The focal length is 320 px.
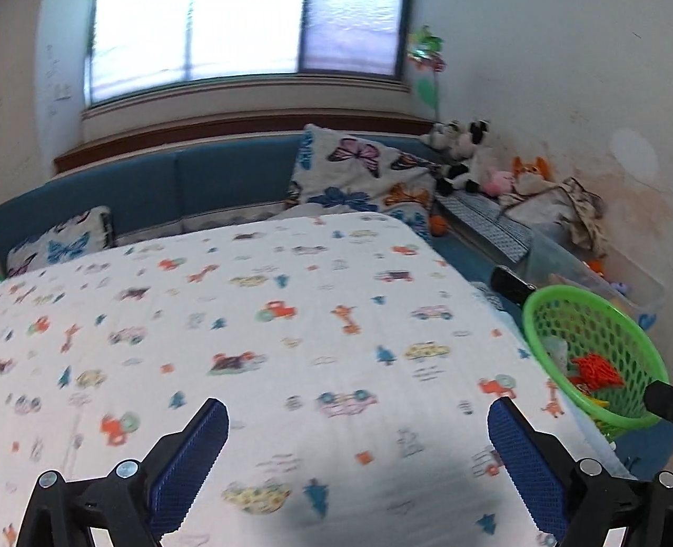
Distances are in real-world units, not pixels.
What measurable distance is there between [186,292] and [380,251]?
0.294 metres

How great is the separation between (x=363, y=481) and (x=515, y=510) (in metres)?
0.127

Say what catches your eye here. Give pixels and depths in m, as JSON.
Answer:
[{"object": "printed cloth", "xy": [278, 320], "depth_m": 0.356}, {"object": "basket", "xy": [593, 310], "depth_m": 0.412}]

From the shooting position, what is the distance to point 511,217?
1.021m

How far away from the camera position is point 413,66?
175.3cm

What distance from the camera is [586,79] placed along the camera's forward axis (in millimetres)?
728

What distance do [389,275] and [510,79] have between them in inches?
49.31

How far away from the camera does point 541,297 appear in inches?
15.64

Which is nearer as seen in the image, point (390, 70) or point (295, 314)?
point (295, 314)

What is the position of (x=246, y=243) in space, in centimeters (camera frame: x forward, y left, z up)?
(51.2, 14.5, 5.0)

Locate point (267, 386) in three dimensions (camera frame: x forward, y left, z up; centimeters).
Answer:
(27.8, 6.3, -10.1)

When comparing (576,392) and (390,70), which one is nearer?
(576,392)

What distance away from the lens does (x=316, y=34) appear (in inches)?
63.66

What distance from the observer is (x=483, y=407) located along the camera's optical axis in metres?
0.260

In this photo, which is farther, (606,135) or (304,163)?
(304,163)

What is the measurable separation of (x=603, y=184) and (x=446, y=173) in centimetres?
69.7

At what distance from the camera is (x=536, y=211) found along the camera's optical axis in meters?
0.954

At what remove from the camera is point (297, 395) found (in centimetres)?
27.1
